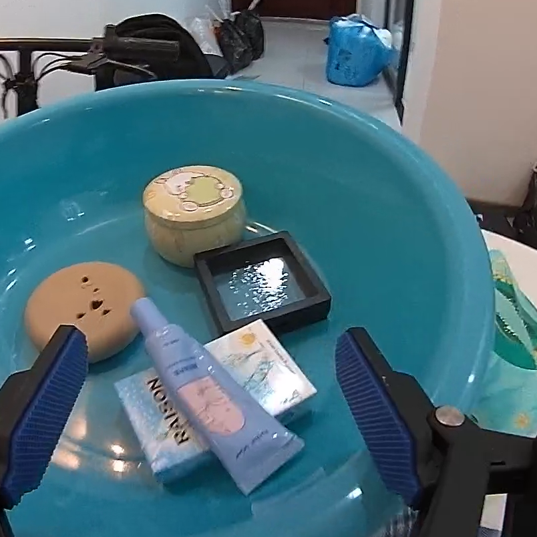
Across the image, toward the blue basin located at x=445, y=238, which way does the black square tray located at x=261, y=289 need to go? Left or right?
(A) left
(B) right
(B) right
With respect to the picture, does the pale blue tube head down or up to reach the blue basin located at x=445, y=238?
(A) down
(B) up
(B) up
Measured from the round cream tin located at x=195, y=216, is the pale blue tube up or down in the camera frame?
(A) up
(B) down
(B) down
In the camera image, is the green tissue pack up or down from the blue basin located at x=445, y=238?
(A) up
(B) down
(B) down
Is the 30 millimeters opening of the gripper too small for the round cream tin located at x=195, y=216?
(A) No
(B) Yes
(B) Yes
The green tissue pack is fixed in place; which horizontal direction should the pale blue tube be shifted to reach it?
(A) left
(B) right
(B) right
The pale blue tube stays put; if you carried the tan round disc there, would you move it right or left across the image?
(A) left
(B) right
(B) right
